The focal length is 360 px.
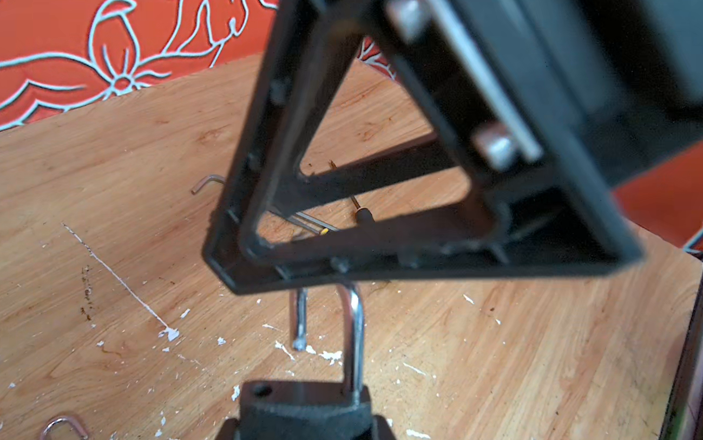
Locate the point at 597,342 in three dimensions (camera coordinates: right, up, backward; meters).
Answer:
(0.244, -0.117, -0.406)

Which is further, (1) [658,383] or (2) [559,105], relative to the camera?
(1) [658,383]

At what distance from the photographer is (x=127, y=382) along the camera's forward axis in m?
0.27

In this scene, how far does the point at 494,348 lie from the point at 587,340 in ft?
0.34

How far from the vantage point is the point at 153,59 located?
0.54 metres

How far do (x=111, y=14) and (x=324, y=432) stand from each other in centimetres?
59.3

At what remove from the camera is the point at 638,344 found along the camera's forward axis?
417 mm

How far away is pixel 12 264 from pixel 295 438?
0.38 m

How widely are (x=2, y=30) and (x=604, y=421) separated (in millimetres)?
738

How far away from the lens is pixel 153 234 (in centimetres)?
36.4

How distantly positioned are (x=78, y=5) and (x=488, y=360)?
0.62m

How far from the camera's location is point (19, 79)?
0.42m

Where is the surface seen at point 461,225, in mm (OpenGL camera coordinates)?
(19, -1, -67)

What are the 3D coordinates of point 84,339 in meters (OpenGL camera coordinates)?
(-0.230, -0.095, -0.280)

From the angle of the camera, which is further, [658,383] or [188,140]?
[188,140]

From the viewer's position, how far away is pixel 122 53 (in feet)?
1.65

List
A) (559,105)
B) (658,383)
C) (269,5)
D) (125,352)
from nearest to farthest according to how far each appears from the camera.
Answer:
1. (559,105)
2. (125,352)
3. (658,383)
4. (269,5)

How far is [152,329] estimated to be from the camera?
0.30 meters

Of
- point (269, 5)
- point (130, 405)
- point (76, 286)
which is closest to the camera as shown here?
point (130, 405)

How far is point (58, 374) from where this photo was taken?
0.26m

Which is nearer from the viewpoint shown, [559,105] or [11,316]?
[559,105]

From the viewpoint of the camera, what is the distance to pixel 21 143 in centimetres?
40.0
